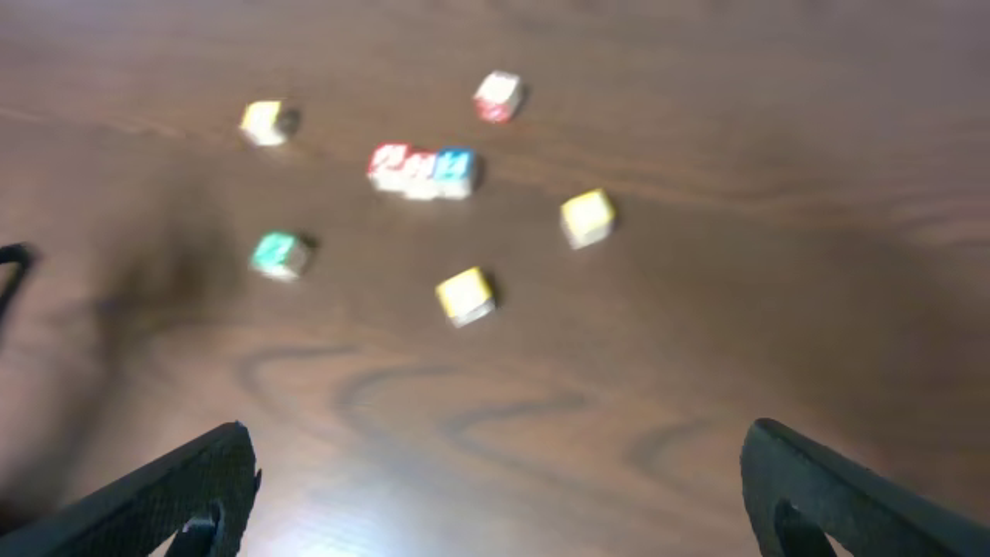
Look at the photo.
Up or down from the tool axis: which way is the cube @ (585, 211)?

down

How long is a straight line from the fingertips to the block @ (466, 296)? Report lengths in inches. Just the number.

12.0

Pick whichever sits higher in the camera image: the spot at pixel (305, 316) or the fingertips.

the spot at pixel (305, 316)

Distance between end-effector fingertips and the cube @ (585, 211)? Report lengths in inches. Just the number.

13.4

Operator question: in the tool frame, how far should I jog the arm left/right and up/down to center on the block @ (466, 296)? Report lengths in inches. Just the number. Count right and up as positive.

[-0.8, -4.3]

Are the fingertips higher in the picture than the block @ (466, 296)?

no

